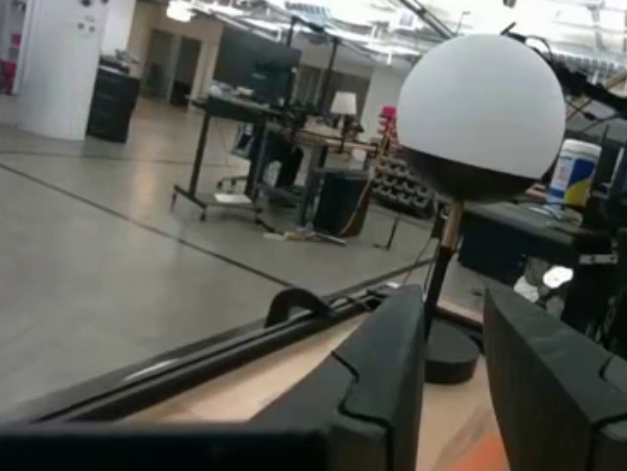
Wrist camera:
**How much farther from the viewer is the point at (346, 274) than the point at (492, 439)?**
The point at (346, 274) is farther from the camera than the point at (492, 439) by 2626 millimeters.

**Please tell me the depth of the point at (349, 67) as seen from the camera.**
The z-distance from the camera to the point at (349, 67) is 4617 millimeters.

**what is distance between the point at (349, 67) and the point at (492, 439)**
The distance separating the point at (349, 67) and the point at (492, 439) is roughly 4485 millimeters.

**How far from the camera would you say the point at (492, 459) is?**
The depth of the point at (492, 459) is 395 millimeters.

